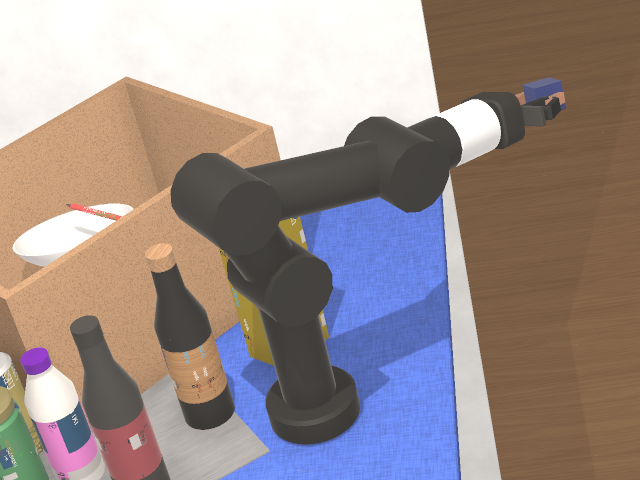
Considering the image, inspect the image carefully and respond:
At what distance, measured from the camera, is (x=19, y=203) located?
1787 millimetres

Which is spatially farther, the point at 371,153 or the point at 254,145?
the point at 254,145

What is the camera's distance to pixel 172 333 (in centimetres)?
148.6

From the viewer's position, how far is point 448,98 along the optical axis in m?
3.830

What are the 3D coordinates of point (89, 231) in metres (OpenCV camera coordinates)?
(-0.301, -0.011, 1.783)

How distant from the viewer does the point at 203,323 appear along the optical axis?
1.498 m

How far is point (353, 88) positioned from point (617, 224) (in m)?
1.396

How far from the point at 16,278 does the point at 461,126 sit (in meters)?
0.686

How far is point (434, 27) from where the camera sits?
4219mm

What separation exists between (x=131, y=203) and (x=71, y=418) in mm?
509

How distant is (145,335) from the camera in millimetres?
1617

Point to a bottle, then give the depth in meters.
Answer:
[188,345], 1.495 meters

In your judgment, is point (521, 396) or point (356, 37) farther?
point (521, 396)

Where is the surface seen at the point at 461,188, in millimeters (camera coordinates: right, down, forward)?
(356, -130, 3433)

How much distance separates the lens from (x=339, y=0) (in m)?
1.874

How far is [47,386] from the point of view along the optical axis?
1450 mm

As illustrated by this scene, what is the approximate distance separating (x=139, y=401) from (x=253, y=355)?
0.254 meters

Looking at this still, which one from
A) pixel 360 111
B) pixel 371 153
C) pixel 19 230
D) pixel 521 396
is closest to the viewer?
pixel 371 153
